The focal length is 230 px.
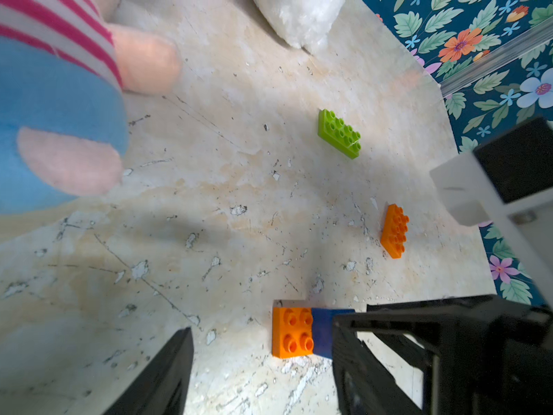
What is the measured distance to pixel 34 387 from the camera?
0.095 m

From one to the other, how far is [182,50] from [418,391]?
1.321 feet

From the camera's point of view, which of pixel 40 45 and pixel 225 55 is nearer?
pixel 40 45

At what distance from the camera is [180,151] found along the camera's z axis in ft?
0.535

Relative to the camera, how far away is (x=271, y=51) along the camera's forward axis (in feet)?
0.832

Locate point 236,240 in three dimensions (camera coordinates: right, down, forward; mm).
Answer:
(-31, 24, 173)

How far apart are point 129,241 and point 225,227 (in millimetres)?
62

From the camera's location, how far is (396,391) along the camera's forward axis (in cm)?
6.3

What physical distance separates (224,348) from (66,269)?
9.9 centimetres

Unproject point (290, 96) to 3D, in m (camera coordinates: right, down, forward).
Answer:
(0.014, -0.114, 0.256)

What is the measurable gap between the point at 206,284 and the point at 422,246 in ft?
1.139

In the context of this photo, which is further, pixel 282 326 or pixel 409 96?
pixel 409 96

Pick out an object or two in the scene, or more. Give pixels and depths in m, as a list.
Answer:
- green brick (339,134): 0.272 m
- orange brick (394,229): 0.302 m

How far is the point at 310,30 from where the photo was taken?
23.2 centimetres

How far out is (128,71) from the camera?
10.3 centimetres

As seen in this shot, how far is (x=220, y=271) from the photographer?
0.160m

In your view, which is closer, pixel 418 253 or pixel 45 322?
pixel 45 322

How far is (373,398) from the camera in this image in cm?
6.2
